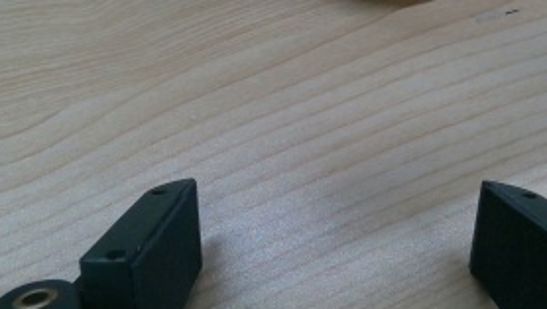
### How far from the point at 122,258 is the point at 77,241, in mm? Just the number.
55

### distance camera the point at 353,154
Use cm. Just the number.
12.2

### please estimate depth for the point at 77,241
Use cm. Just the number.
11.1

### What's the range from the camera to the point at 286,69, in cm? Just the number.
14.1

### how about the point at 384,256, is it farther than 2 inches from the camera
Yes.

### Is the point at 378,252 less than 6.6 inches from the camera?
Yes.

